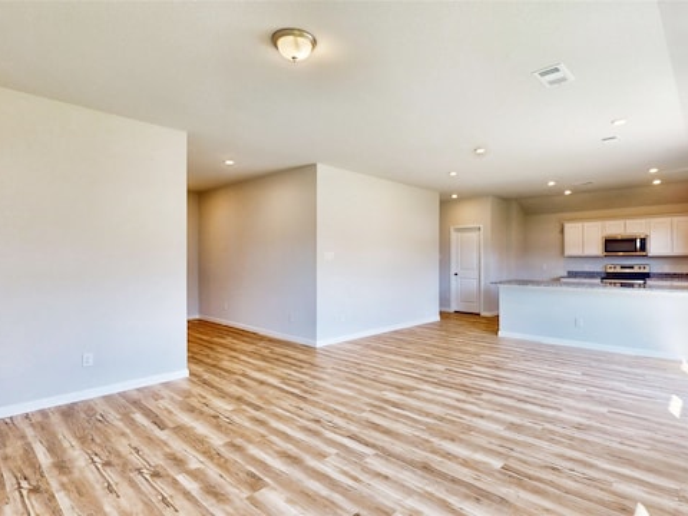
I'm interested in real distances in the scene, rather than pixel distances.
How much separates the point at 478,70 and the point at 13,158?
142 inches

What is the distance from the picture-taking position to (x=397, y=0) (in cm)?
204

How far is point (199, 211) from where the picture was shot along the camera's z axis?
316 inches

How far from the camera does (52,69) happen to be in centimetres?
292

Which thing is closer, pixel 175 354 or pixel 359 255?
pixel 175 354

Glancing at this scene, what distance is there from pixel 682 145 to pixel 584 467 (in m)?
3.96

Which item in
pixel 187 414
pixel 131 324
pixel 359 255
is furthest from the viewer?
pixel 359 255

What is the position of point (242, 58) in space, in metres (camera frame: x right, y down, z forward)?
(-0.65, -1.30, 2.67)

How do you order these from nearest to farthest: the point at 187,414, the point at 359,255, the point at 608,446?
the point at 608,446 < the point at 187,414 < the point at 359,255

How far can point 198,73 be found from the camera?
2930mm

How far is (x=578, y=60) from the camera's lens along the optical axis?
2.58 meters

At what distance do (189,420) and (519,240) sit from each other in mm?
8081

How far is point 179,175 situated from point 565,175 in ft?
17.9

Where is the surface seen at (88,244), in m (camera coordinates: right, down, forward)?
(-2.25, -0.12, 3.67)

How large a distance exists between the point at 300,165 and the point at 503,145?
269 cm

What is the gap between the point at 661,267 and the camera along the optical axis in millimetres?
7558

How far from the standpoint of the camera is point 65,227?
356cm

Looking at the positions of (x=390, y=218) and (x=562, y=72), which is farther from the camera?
(x=390, y=218)

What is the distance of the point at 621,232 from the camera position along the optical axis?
24.5 feet

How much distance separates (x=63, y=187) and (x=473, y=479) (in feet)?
12.6

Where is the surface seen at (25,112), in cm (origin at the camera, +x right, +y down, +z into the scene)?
(-255, -117, 336)

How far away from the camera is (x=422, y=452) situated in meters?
2.59

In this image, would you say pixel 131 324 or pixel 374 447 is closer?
pixel 374 447
